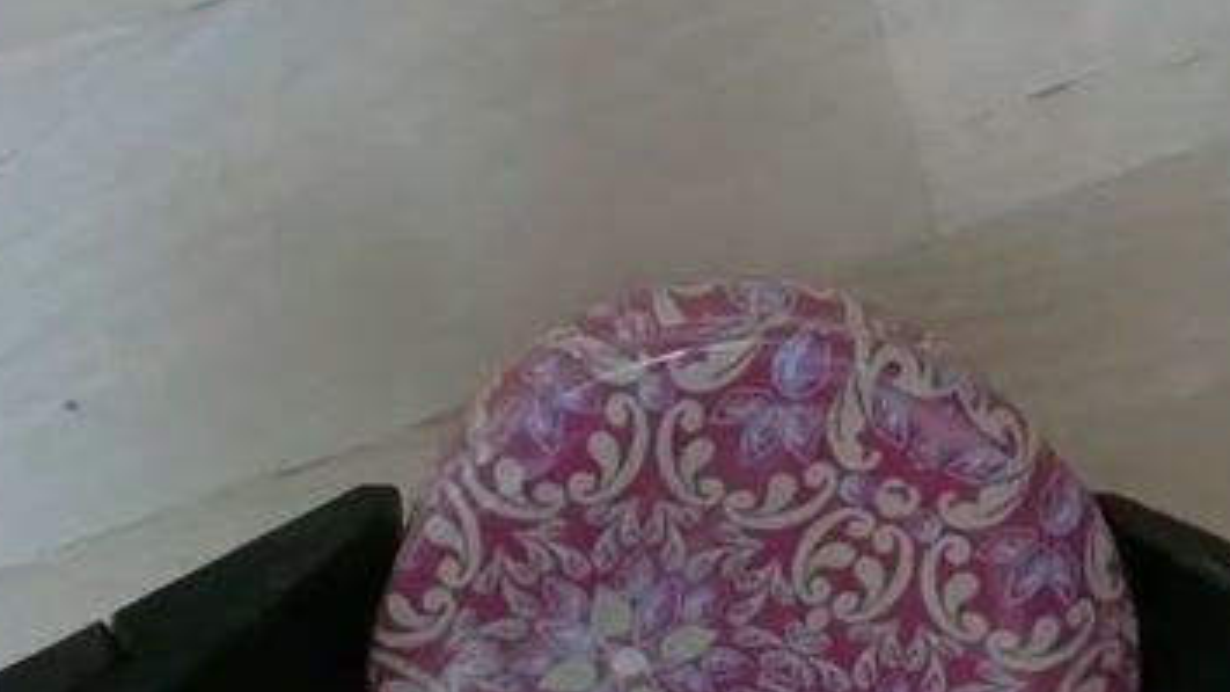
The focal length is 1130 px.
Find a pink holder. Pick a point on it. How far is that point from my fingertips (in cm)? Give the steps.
Where the fingertips would meet: at (729, 538), depth ≈ 11.0 cm
Pink holder: at (759, 662), depth ≈ 8.8 cm
Ahead = object depth − fingertip depth = 8.8 − 11.0 = -2.2 cm
Right of the fingertips ≈ 0.0 cm
Down from the fingertips ≈ 0.6 cm
Total distance = √(ahead² + right² + down²) = √((-2.2)² + 0.0² + 0.6²) = 2.3 cm
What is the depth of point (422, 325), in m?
0.117
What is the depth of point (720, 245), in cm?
11.5
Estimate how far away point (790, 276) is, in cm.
11.6
